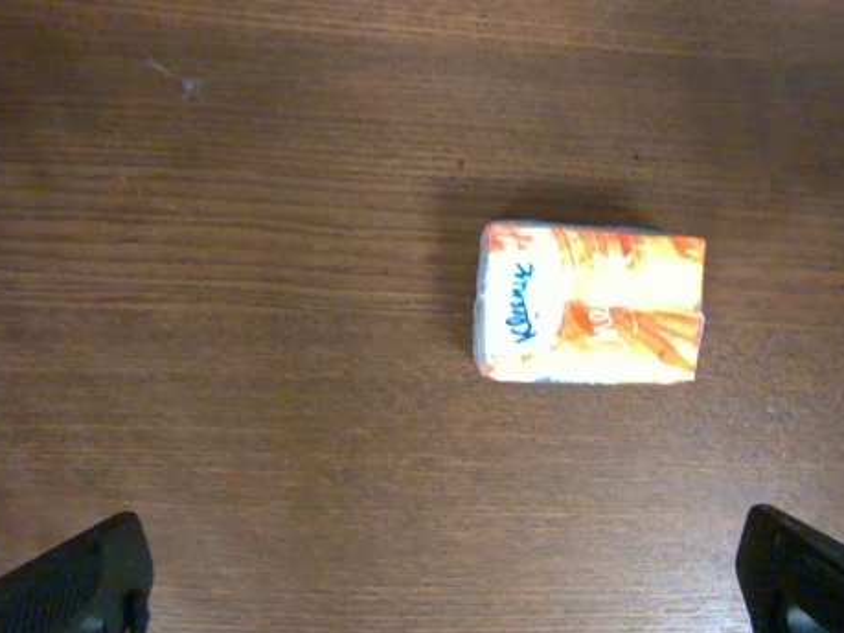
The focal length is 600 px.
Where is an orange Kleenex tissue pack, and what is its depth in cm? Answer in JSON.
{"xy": [587, 291], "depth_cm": 20.0}
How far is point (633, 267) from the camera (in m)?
0.199
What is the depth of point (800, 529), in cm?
8.5
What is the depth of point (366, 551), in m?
0.224
